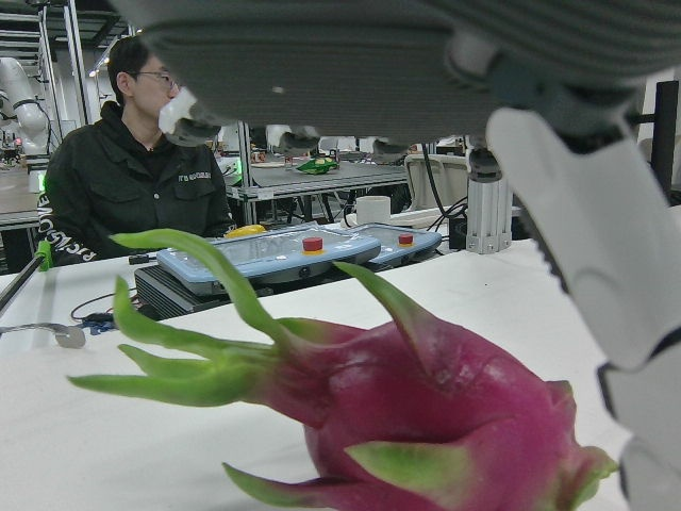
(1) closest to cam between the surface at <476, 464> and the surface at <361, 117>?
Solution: surface at <361, 117>
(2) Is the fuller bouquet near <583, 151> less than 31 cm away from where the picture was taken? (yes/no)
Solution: No fuller bouquet in view
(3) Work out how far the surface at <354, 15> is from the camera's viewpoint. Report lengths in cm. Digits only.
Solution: 7.7
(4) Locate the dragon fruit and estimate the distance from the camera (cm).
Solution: <426, 416>, 19.4 cm
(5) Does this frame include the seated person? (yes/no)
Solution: Yes
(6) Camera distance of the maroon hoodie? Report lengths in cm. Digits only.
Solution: No maroon hoodie visible
